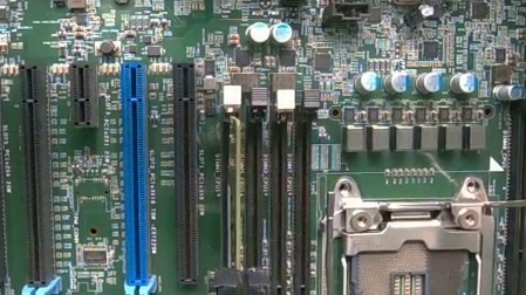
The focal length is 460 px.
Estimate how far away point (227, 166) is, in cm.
19.5
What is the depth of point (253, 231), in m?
0.20
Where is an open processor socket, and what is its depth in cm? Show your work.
Position in the image: (410, 282)
Edge pixels: (325, 270), (493, 270)
Size in pixels = 493 − 325 = 168 px
Real size ≈ 7.6 cm
Depth = focal length × real size ÷ size in pixels = 460 × 7.6 ÷ 168 = 20.8 cm
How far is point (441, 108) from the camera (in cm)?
19.7
